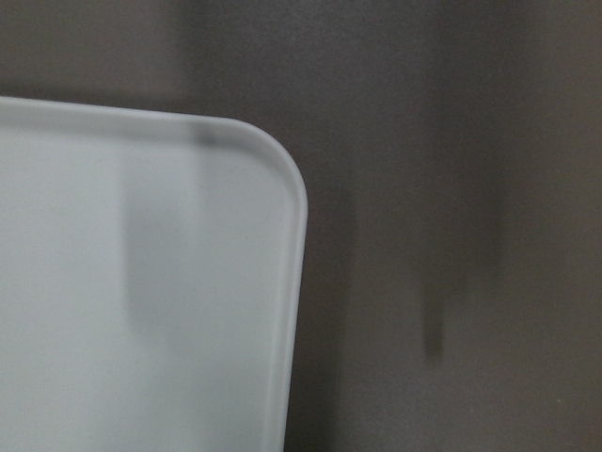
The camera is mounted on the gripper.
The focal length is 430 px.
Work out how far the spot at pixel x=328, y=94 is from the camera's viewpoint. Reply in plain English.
Relative to the camera, the spot at pixel x=328, y=94 sits at a depth of 18.0cm.
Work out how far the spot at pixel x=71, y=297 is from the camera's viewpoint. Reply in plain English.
Relative to the camera, the spot at pixel x=71, y=297 sits at a depth of 18.8cm.
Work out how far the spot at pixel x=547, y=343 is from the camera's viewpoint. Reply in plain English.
Relative to the camera, the spot at pixel x=547, y=343 sits at a depth of 18.7cm.
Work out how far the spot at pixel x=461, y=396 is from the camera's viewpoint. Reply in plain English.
Relative to the camera, the spot at pixel x=461, y=396 sits at a depth of 18.9cm.
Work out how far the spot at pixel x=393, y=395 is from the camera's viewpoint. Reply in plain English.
Relative to the camera, the spot at pixel x=393, y=395 sits at a depth of 19.0cm.
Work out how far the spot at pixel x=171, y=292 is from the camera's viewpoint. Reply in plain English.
Relative to the camera, the spot at pixel x=171, y=292 sits at a depth of 18.7cm.
